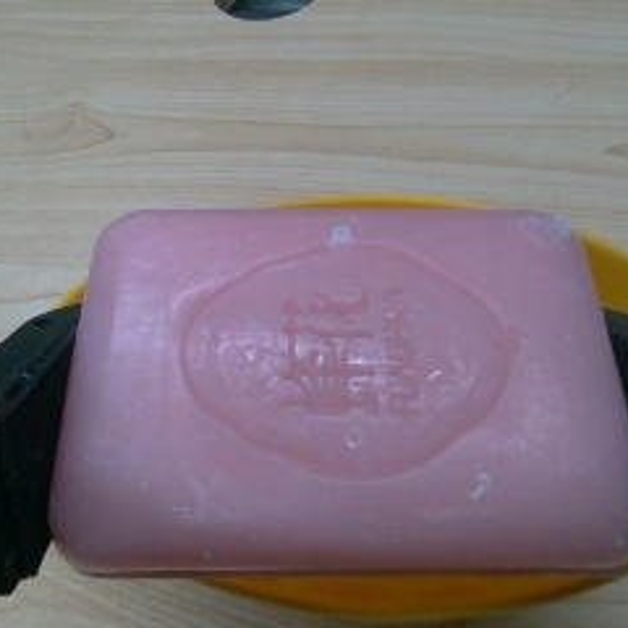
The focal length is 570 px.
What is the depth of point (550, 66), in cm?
19.9
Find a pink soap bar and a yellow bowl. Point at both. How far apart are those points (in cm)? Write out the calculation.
Pink soap bar: at (346, 409), depth ≈ 7.0 cm
Yellow bowl: at (367, 597), depth ≈ 8.6 cm
Difference across the image ≈ 3.2 cm
Depth difference = 8.6 − 7.0 = 1.6 cm
Straight-line distance = √(difference across the image² + depth difference²) = √(3.2² + 1.6²) = 3.6 cm
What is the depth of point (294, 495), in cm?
6.6
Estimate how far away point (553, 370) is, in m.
0.073
